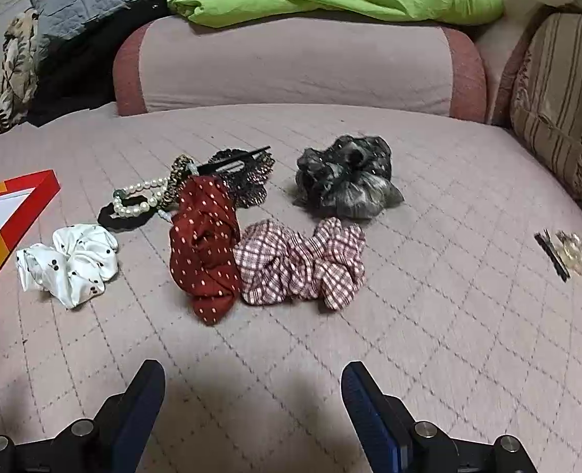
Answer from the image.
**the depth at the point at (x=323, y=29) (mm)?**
504 mm.

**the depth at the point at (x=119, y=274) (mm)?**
222 mm.

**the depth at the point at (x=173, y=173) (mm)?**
268 mm.

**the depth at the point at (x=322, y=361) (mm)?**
172 mm.

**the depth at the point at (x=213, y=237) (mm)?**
169 mm.

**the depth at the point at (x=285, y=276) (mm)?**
191 mm.

